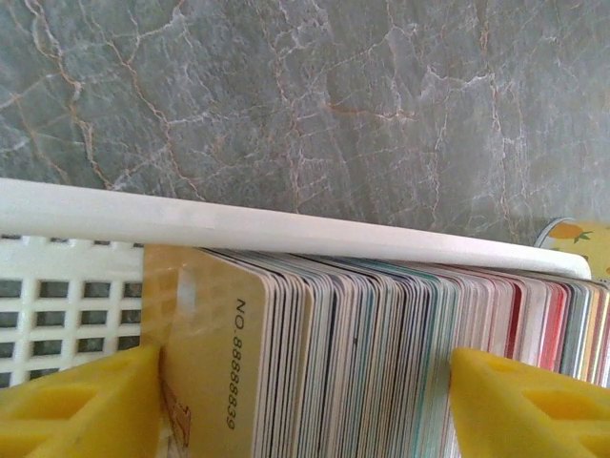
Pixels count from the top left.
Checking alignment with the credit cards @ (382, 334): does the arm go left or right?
right
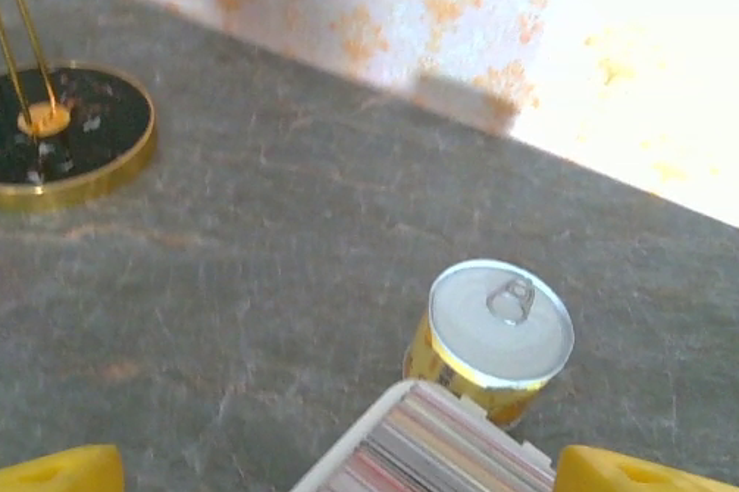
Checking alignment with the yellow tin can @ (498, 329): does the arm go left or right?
right
